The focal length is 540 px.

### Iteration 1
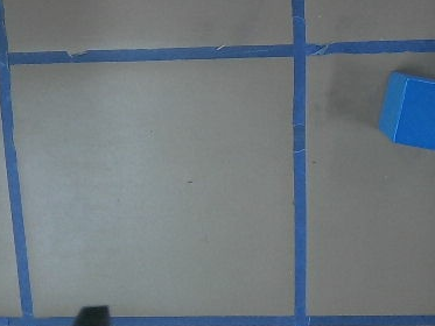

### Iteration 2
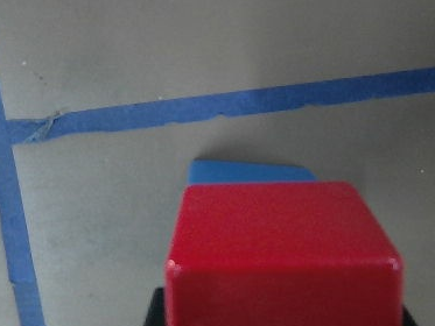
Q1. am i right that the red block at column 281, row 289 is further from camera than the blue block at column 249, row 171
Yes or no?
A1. No.

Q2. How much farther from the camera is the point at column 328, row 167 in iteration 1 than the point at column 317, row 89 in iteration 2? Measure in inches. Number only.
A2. 9.6

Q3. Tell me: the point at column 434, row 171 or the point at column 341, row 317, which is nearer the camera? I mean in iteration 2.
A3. point at column 341, row 317

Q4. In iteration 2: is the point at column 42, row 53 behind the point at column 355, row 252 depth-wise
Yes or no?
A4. Yes.

